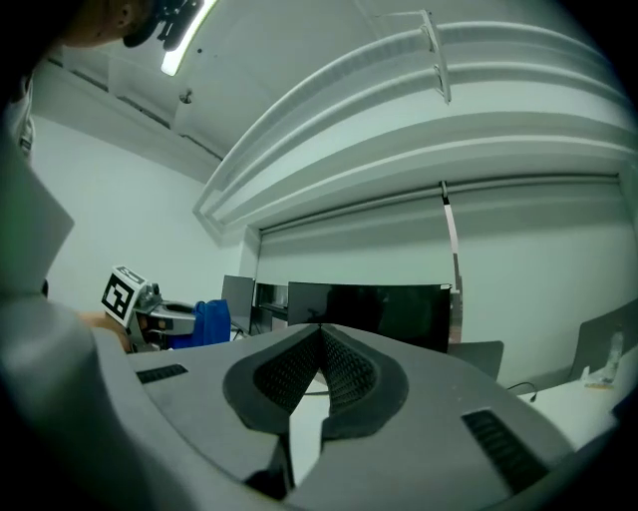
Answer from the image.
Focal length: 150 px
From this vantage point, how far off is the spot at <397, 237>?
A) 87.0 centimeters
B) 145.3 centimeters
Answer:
A
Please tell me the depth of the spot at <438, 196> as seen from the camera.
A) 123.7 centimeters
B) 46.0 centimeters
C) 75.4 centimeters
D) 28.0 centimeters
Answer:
C
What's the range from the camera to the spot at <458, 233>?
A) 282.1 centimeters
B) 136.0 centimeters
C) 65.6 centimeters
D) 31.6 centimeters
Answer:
C
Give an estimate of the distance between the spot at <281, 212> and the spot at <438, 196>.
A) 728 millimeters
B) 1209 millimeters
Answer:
B
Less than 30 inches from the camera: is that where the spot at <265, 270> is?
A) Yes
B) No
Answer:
B
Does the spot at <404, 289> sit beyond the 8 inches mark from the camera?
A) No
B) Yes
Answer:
B
